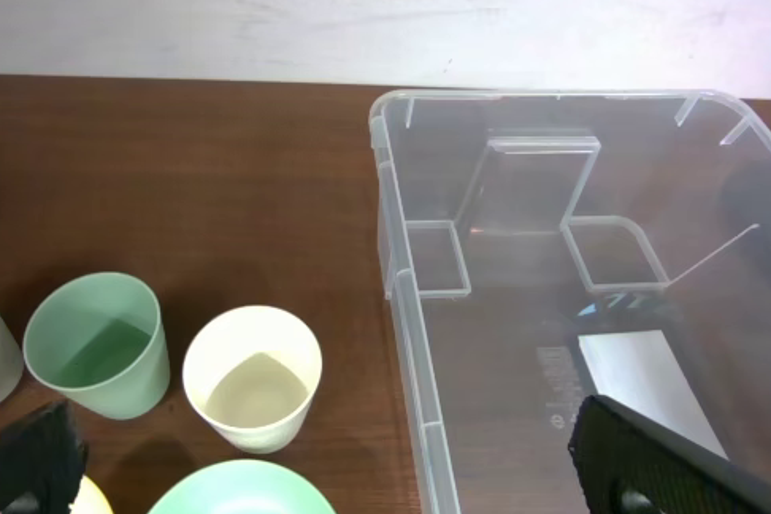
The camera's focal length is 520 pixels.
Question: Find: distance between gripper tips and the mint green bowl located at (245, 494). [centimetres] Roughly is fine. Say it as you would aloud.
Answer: twenty-five centimetres

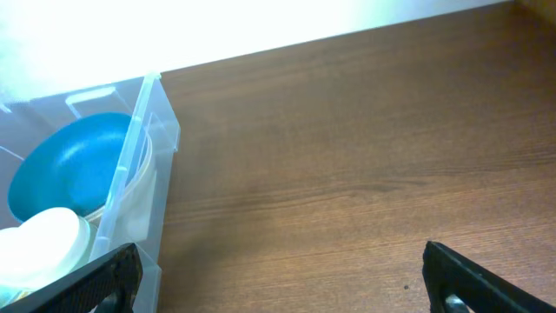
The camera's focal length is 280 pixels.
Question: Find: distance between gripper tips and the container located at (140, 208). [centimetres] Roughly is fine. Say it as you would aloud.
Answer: thirty-six centimetres

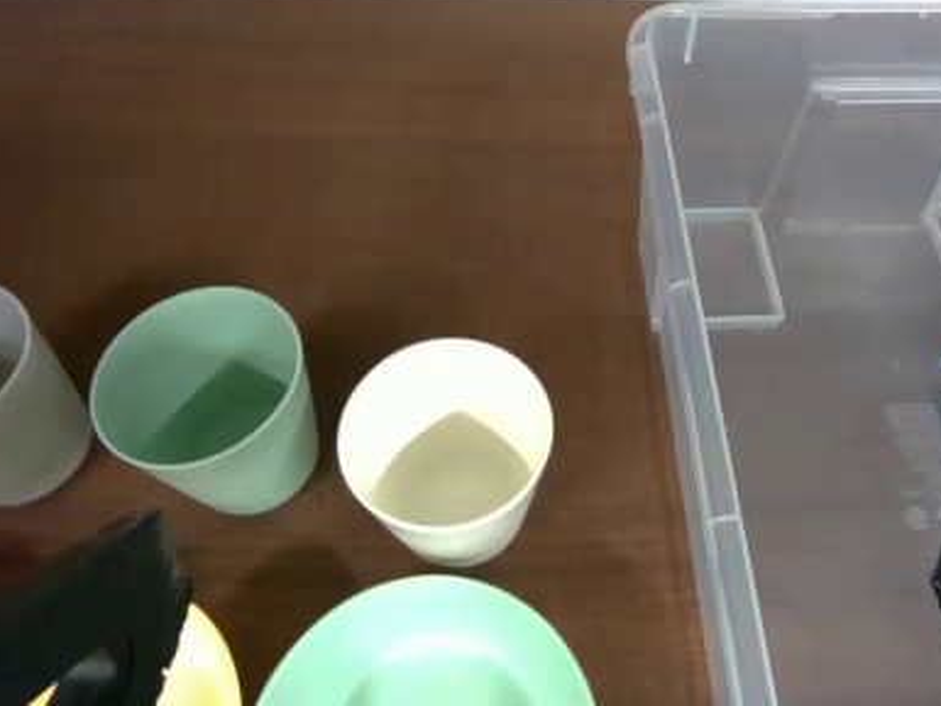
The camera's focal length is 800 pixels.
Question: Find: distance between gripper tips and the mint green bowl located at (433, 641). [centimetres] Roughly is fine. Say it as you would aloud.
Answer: twenty-five centimetres

